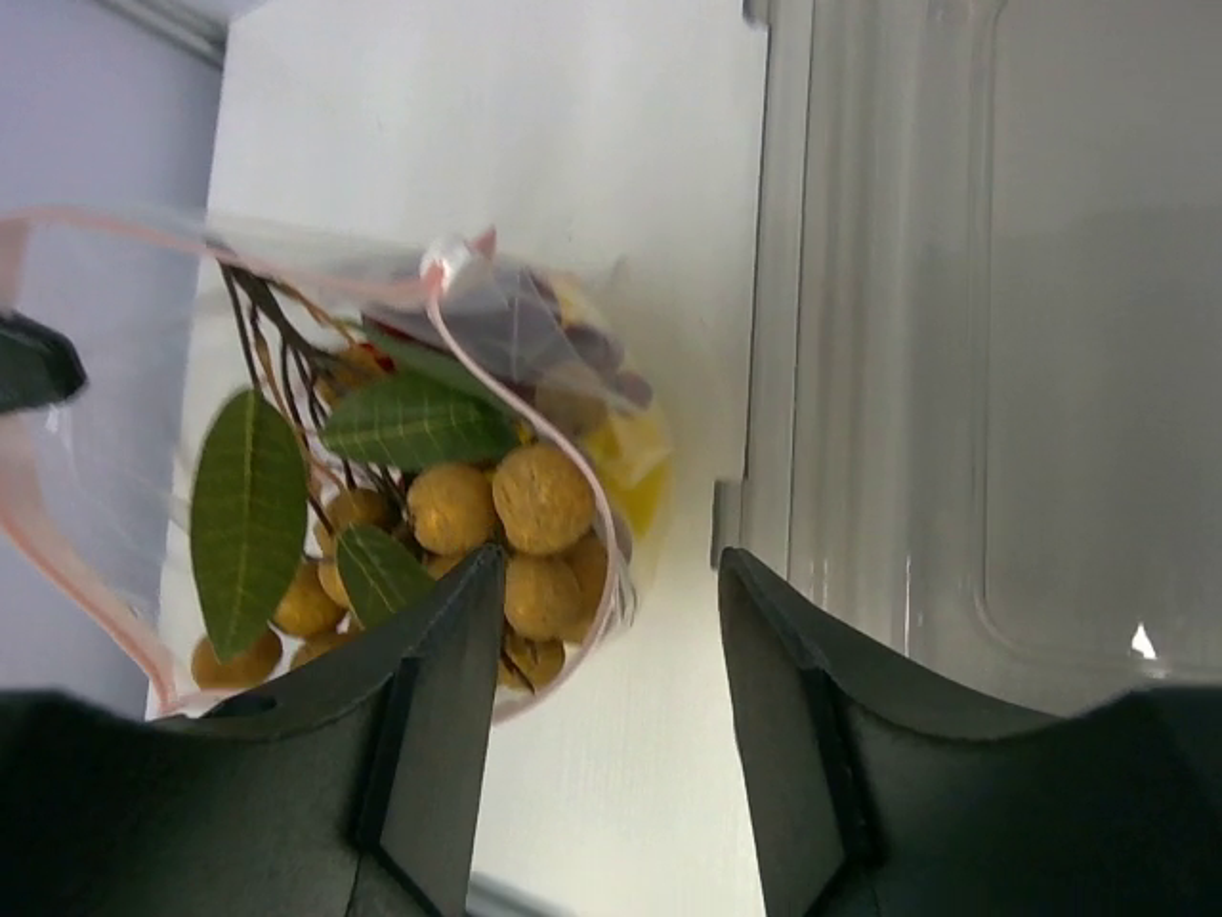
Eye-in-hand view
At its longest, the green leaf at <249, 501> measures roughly 7 cm.
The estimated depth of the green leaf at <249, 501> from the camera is 18 cm.
